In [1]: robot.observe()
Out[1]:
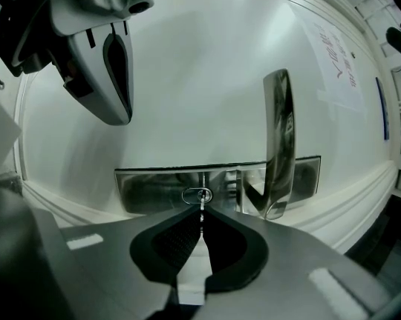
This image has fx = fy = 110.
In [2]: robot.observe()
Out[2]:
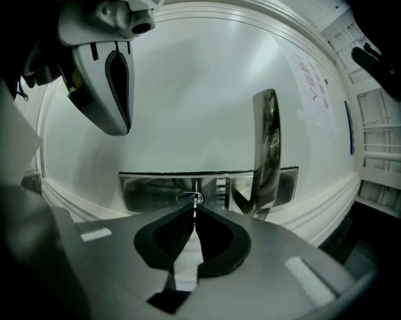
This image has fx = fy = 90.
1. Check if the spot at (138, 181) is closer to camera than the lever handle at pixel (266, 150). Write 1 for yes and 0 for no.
0
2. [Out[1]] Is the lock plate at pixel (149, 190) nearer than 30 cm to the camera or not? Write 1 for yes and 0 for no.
1
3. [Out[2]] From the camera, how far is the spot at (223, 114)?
13.4 cm
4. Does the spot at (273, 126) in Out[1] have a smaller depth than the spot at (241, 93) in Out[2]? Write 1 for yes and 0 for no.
1
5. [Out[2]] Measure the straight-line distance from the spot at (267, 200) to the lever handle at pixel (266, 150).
4.5 cm
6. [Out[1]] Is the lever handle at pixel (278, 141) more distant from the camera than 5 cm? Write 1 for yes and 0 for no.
1
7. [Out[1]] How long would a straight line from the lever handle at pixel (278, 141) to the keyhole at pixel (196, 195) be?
11.1 cm
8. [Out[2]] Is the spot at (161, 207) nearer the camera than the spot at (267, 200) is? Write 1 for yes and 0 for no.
0
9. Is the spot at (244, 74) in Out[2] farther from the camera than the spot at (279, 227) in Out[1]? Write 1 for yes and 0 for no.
1
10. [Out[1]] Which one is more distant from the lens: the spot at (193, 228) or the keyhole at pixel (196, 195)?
the keyhole at pixel (196, 195)
